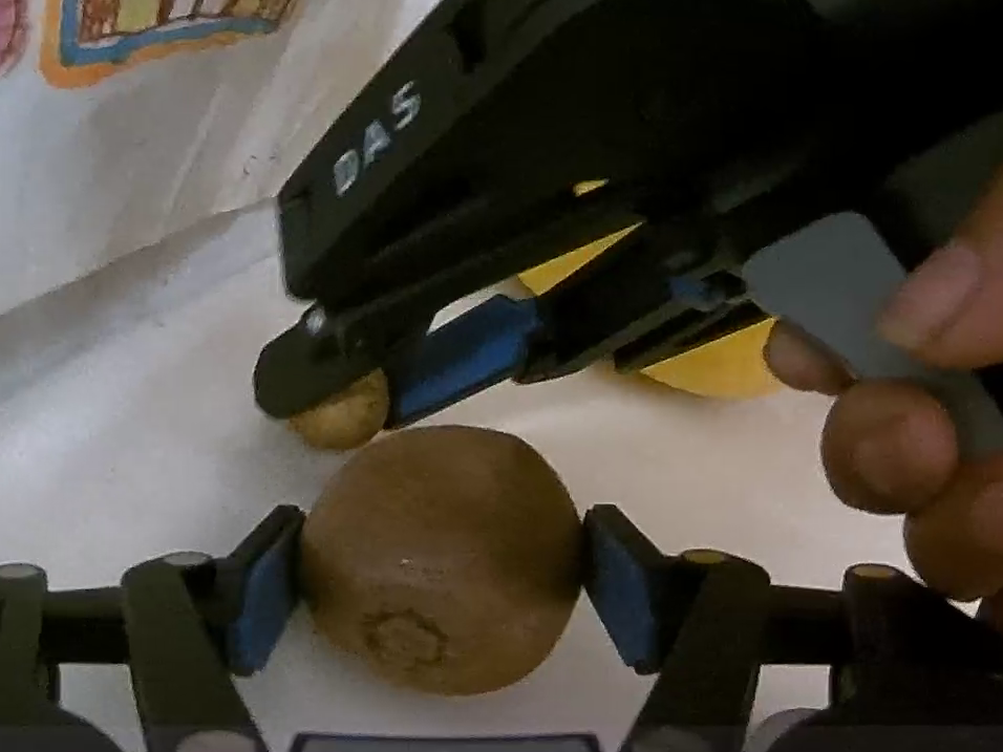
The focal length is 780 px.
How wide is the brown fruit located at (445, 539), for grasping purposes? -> About 4.9 centimetres.
